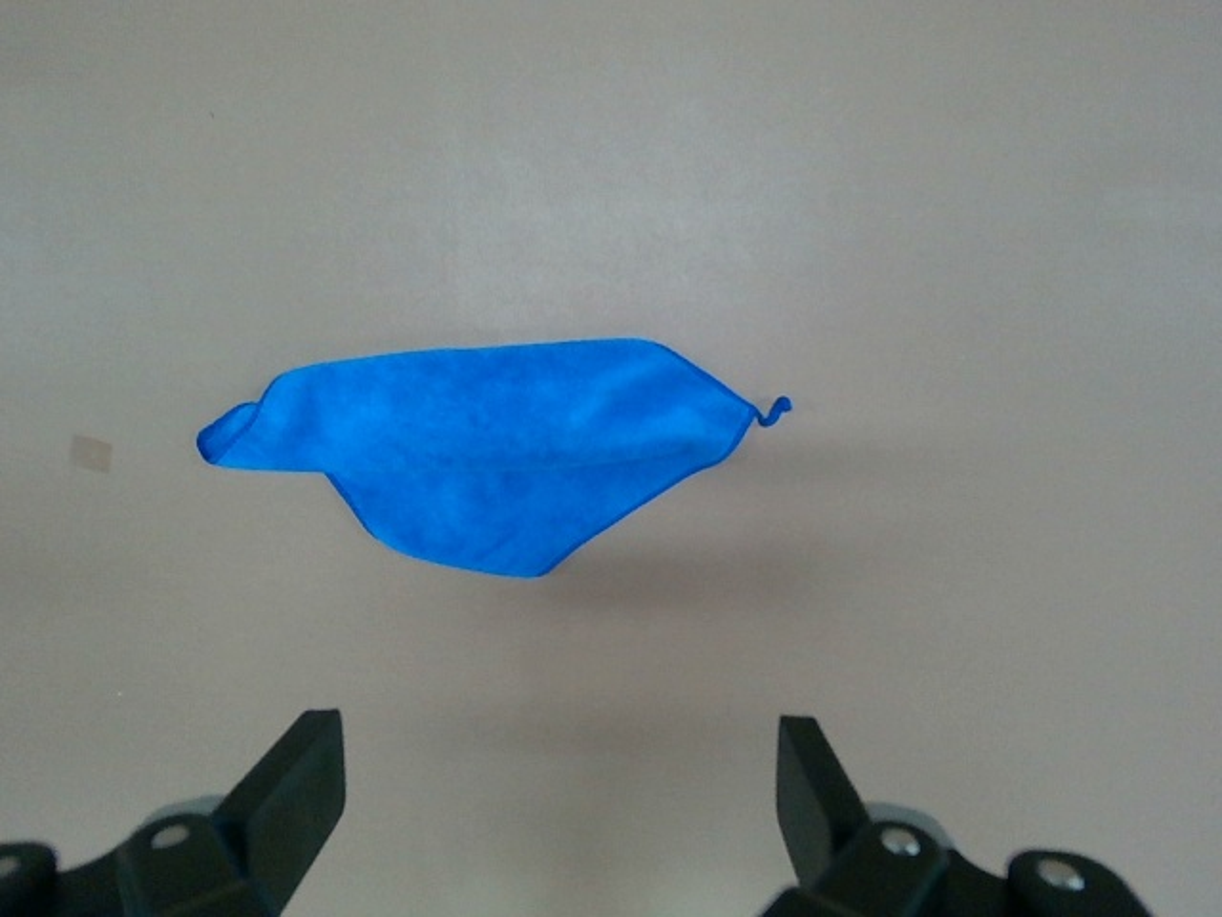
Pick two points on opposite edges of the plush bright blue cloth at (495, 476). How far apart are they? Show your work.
Actual size ≈ 16.7 cm
Edge pixels: (488, 348), (502, 573)
Apparent size = √((502 - 488)² + (573 - 348)²) = 225 px
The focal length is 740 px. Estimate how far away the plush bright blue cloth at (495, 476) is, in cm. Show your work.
Depth = focal length × actual size / apparent size = 740 × 16.7 / 225 = 54.9 cm
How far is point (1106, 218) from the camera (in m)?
0.50
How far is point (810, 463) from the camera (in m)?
0.54
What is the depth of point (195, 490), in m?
0.55
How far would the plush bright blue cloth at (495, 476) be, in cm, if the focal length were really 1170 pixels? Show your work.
Depth = focal length × actual size / apparent size = 1170 × 16.7 / 225 = 86.8 cm
